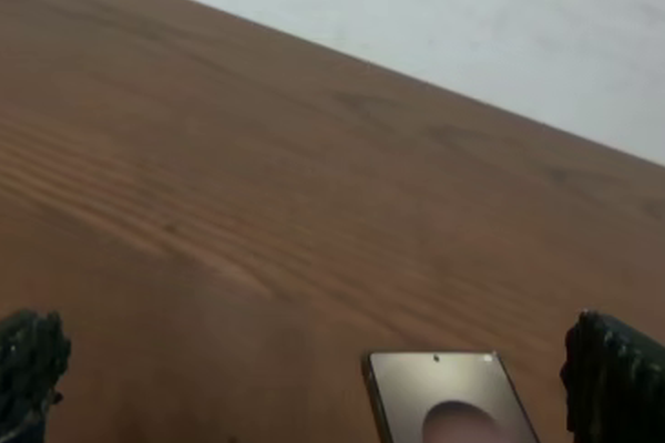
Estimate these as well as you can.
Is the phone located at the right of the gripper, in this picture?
Yes.
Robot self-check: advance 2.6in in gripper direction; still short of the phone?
Yes.
